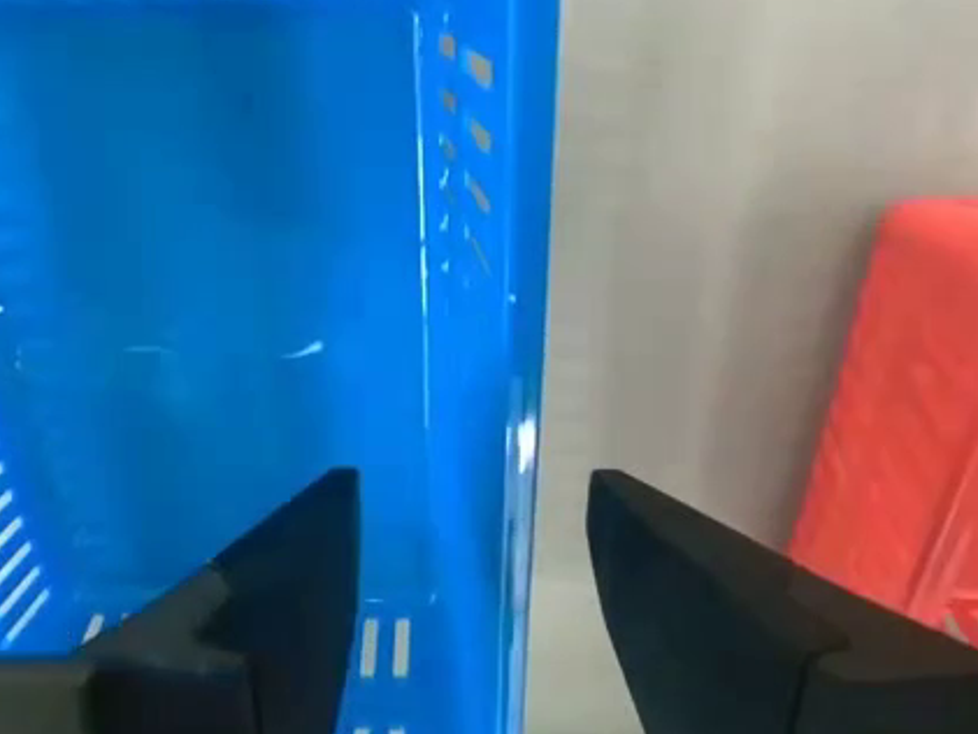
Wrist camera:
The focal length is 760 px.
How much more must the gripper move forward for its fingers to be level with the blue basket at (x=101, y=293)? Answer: 0.047 m
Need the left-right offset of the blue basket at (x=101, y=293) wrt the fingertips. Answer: left: 0.071 m
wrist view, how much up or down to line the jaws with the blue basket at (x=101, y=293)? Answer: up: 0.019 m
